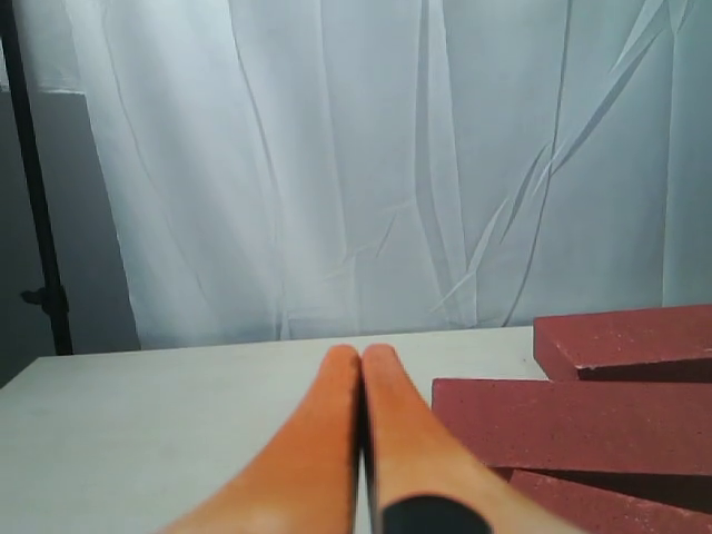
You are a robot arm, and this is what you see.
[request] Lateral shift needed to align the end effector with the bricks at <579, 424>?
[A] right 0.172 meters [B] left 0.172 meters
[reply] A
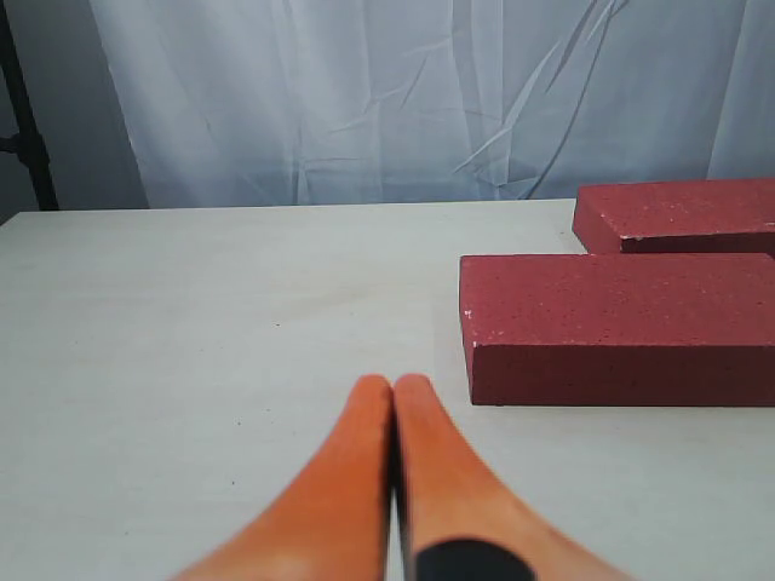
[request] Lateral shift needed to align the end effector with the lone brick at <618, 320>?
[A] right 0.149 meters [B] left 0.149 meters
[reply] A
